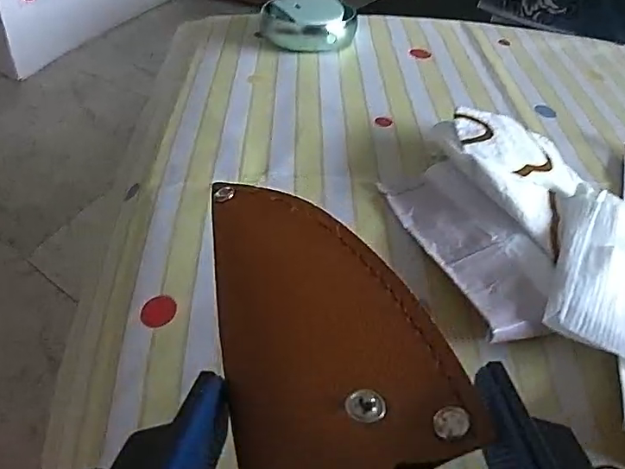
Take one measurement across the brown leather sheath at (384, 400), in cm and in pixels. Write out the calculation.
Real size ≈ 5.0 cm
Opposite edges: (232, 428), (472, 385)
Size in pixels = √((472 − 232)² + (428 − 385)²) = 244 px
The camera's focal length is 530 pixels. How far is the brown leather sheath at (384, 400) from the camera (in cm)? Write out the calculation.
Depth = focal length × real size ÷ size in pixels = 530 × 5.0 ÷ 244 = 10.9 cm
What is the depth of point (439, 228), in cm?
22.4
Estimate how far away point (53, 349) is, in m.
0.652
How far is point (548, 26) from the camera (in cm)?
56.4
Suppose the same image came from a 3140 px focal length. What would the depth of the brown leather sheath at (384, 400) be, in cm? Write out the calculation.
Depth = focal length × real size ÷ size in pixels = 3140 × 5.0 ÷ 244 = 64.3 cm
